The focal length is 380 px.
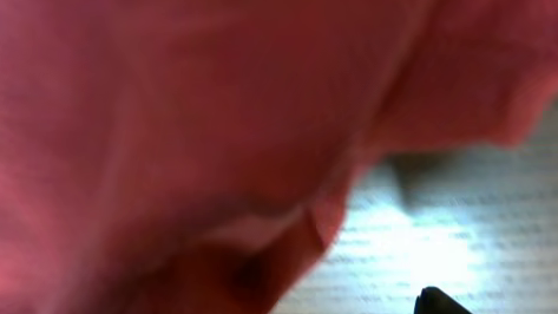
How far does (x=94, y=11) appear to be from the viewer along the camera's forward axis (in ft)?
0.340

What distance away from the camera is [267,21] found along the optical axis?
0.090 meters

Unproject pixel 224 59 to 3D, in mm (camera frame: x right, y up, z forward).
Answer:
(-13, 23, 94)

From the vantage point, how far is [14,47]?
11.0 cm

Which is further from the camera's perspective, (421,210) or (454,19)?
(421,210)

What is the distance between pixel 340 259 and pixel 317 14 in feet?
0.247

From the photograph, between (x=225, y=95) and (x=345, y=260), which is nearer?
(x=225, y=95)

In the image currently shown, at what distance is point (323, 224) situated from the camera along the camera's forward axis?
0.111 meters

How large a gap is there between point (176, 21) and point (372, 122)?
5.3 cm

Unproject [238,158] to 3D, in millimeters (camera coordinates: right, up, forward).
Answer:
(-9, -1, 95)

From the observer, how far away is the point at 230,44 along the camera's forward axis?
0.306ft

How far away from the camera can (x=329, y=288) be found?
12.8cm

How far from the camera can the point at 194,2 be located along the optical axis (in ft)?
0.309

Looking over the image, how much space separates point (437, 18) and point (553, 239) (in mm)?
74

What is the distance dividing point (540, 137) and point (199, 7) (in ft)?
0.304

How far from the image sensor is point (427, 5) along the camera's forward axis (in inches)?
3.29

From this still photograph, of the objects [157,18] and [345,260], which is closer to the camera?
[157,18]

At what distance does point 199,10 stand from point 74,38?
37mm

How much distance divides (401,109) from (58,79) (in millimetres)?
91

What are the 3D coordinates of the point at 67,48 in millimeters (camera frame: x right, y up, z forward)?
(-55, 28, 108)

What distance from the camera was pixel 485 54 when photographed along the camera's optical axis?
85 millimetres
